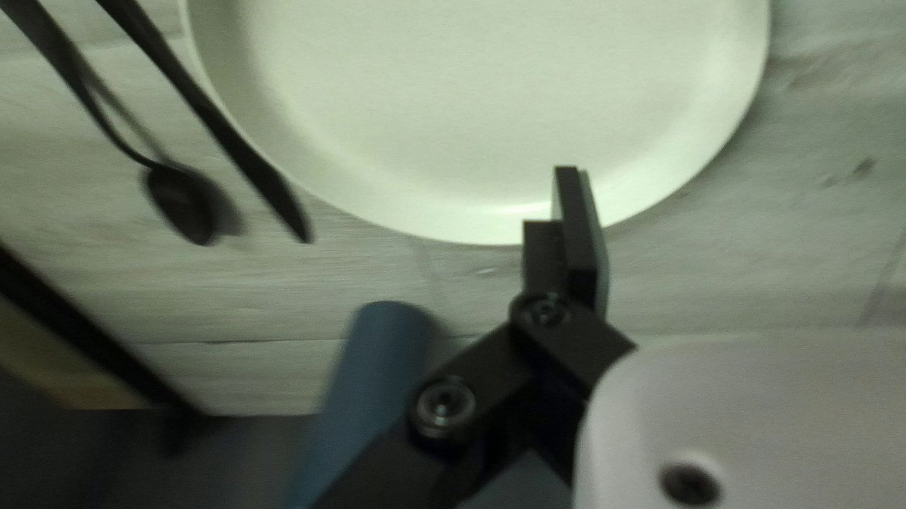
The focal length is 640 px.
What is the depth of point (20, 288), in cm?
48.1
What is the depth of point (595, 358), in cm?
9.6
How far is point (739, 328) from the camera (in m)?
0.50
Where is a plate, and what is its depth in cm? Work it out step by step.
Pixel: (460, 32)
Edge pixels: (197, 61), (762, 61)
Apparent size = 762 - 197 = 565 px
Real size: about 25.0 cm
Depth = focal length * real size / apparent size = 640 * 25.0 / 565 = 28.3 cm
